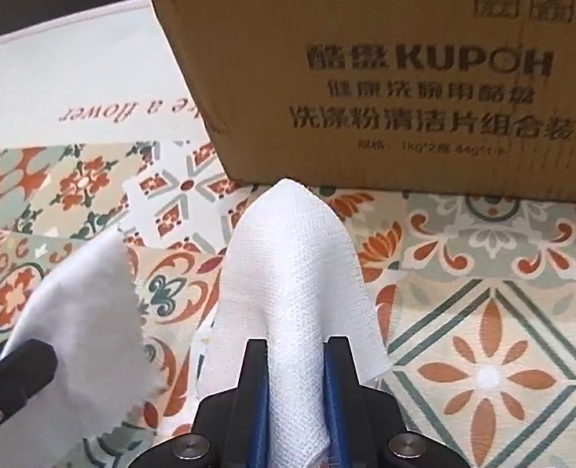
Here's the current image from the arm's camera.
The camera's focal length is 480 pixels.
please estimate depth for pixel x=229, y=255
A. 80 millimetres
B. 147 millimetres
B.
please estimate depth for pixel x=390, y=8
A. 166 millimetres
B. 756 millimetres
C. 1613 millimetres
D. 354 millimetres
A.
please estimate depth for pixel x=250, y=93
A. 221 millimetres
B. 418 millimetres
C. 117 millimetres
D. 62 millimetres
A.
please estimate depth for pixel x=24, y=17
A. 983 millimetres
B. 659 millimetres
B.
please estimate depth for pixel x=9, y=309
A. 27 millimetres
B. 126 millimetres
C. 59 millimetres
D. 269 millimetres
D.
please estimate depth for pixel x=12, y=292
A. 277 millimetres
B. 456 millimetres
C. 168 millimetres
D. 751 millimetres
A.
